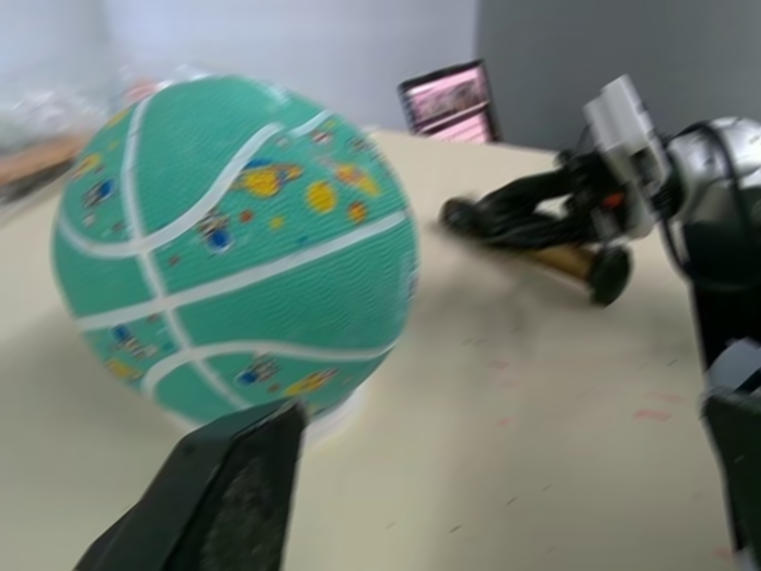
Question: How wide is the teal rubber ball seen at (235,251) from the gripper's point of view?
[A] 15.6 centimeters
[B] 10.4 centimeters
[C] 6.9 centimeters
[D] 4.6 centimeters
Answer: [A]

